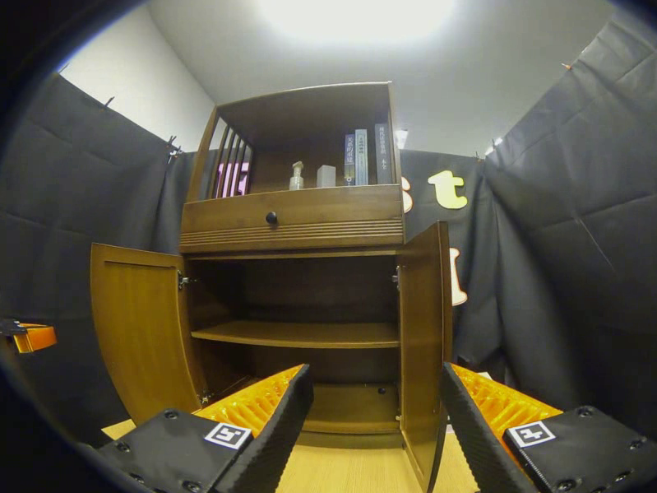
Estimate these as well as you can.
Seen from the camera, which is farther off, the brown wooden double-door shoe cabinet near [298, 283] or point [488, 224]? point [488, 224]
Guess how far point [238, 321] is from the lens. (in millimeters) 819
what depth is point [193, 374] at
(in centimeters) 55.2
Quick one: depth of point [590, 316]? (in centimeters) 47.6
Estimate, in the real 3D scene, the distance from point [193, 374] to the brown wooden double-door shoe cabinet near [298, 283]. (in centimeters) 49.4
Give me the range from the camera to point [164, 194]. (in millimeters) 1239
